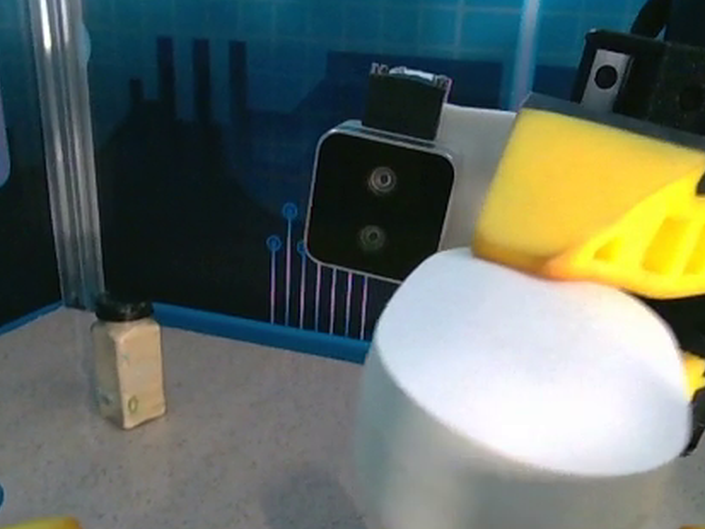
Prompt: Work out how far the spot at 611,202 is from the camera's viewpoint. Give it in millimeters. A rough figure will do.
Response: 101 mm from the camera.

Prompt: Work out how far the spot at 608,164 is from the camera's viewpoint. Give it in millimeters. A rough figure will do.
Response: 106 mm from the camera.

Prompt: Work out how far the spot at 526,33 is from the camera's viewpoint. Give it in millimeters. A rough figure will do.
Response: 613 mm from the camera.

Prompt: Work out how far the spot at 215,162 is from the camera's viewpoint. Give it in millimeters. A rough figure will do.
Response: 749 mm from the camera.

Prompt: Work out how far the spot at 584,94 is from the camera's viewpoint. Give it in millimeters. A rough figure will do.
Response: 172 mm from the camera.

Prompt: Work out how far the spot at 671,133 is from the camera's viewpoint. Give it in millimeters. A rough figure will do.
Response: 121 mm from the camera.

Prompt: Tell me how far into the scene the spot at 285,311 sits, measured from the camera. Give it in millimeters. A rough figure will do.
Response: Looks like 773 mm.

